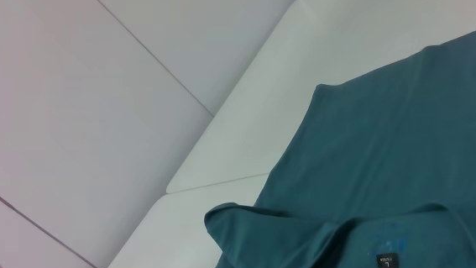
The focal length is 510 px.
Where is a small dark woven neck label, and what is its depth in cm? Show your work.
Position in the image: (386, 261)
Opposite edges: (377, 262), (399, 262)
Size in the image = 399 - 377 = 22 px
True size ≈ 1.9 cm
Depth = focal length · true size / size in the image = 510 · 1.9 / 22 = 44.0 cm
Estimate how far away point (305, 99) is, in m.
0.77
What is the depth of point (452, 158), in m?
0.45
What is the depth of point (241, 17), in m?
1.11
